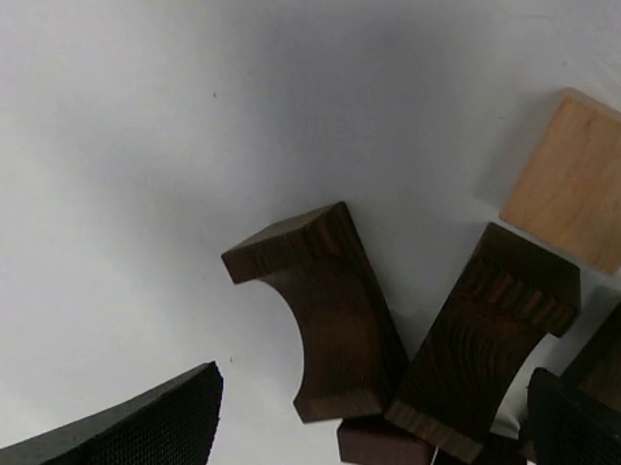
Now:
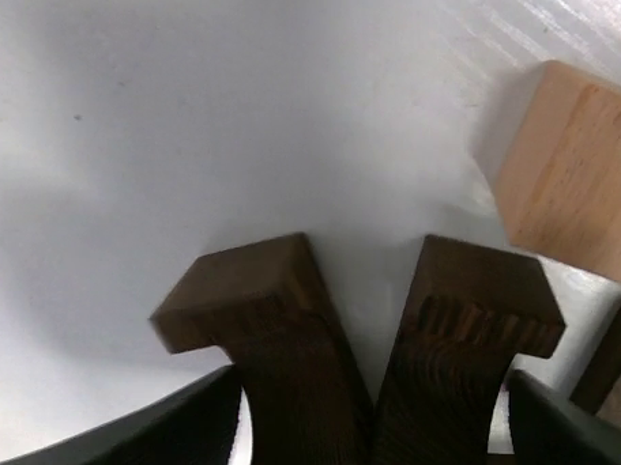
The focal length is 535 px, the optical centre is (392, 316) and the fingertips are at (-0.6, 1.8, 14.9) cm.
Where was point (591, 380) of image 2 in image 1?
[581, 364]
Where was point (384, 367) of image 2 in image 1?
[425, 333]
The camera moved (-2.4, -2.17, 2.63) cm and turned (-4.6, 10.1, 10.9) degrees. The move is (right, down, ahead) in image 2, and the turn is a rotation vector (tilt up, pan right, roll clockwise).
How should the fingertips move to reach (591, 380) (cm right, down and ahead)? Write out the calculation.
Same point in image 1: (581, 364)
Lens distortion: small
With the camera's turn undone = (581, 364) rotated by (4.6, -10.1, -10.9) degrees = (482, 294)
Shift in x = 482 - 591 = -109 px
Pixels from centre = 482 - 392 = 90 px
Depth = (focal length * move right - pixels from centre * move ahead) / shift = (535 * (-2.4) - 90 * 2.63) / (-109) = (-1284 - 236.7) / (-109) = -1520.7 / (-109) = 14.0 cm
Right of the camera = (x - centre x) * depth / focal length = (591 - 392) * 14.0 / 535 = 5.2 cm
Down from the camera = (y - centre y) * depth / focal length = (380 - 316) * 14.0 / 535 = 1.7 cm
From the fingertips = (right, down, depth) - fingertips = (5.2, 1.7, 14.0) - (-0.6, 1.8, 14.9) = (5.8, -0.1, -0.9) cm
Between the fingers? no
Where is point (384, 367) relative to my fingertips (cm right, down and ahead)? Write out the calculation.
Same point in image 1: (425, 333)
Lens distortion: small
With the camera's turn undone = (425, 333) rotated by (4.6, -10.1, -10.9) degrees = (329, 293)
Shift in y = 293 - 367 = -74 px
Pixels from centre = 293 - 316 = -23 px
Depth = (focal length * move down - pixels from centre * move ahead) / shift = (535 * (-2.17) - (-23) * 2.63) / (-74) = (-1160.95 - (-60.49)) / (-74) = -1100.46 / (-74) = 14.9 cm
Right of the camera = (x - centre x) * depth / focal length = (384 - 392) * 14.9 / 535 = -0.2 cm
Down from the camera = (y - centre y) * depth / focal length = (367 - 316) * 14.9 / 535 = 1.4 cm
From the fingertips = (right, down, depth) - fingertips = (-0.2, 1.4, 14.9) - (-0.6, 1.8, 14.9) = (0.4, -0.4, 0.0) cm
Between the fingers? yes
